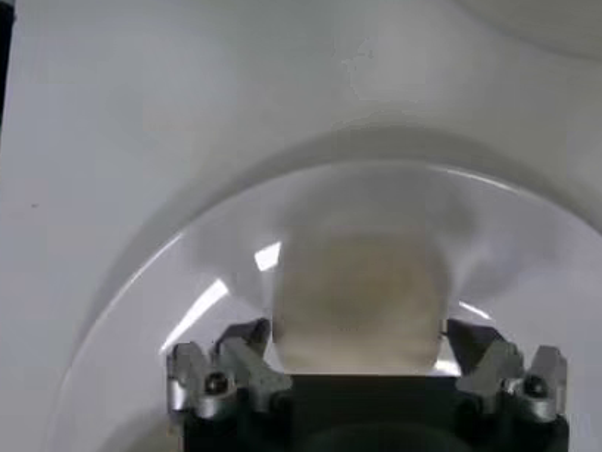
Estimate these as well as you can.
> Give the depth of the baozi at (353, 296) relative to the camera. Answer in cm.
23.3
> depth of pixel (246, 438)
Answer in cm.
14.4
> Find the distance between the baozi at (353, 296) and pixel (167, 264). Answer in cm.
9.0
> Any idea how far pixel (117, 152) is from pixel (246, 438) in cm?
17.2
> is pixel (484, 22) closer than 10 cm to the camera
No.
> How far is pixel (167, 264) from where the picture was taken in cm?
23.0
